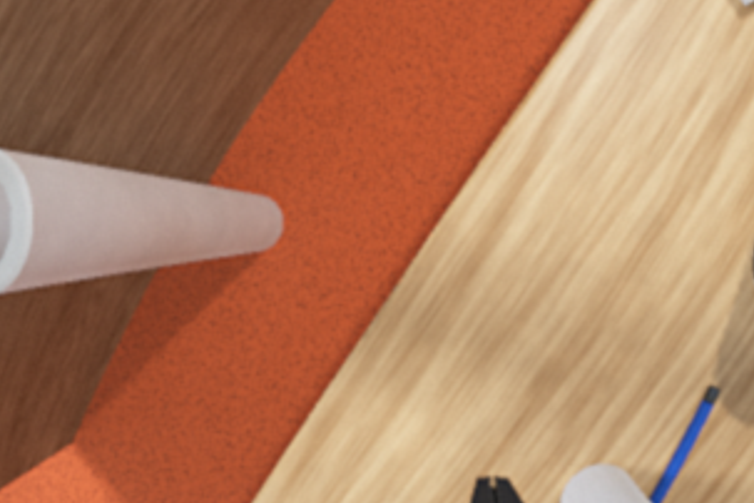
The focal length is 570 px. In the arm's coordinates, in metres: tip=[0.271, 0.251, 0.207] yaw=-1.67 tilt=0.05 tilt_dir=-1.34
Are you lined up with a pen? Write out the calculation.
Pen: at (685, 446)
Going straight down, the gripper lands at: (455, 343)
Gap right in the picture ≈ 0.135 m
Gap up in the picture ≈ -0.063 m
Picture right, in the arm's axes = (cos(yaw), sin(yaw)) = (cos(-1.67), sin(-1.67)) = (-0.099, -0.995)
Picture up, in the arm's axes = (-sin(yaw), cos(yaw)) = (0.995, -0.099)
Move = gap right × picture right + gap up × picture up = 0.135 × (-0.099, -0.995) + (-0.063) × (0.995, -0.099) = (-0.076, -0.128) m
Goal = tip + move = (0.271, 0.251) + (-0.076, -0.128) = (0.195, 0.123) m
Length of the move = √((-0.076)² + (-0.128)²) = 0.149 m
Lined up (within 0.02 m)? 0.149 ≥ 0.02, so no
